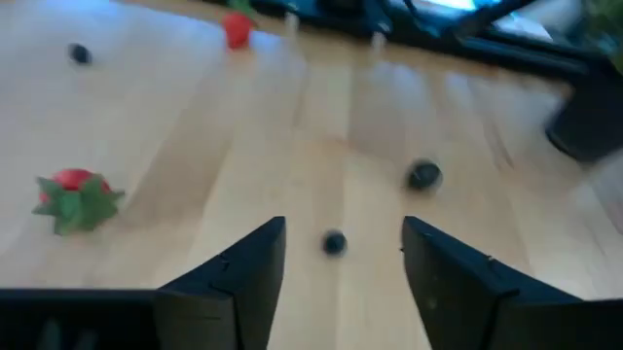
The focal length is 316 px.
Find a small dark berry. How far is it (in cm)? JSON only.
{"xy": [333, 244], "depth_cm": 20.3}
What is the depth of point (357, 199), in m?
0.236
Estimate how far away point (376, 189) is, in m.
0.246
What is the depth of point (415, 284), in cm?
9.1
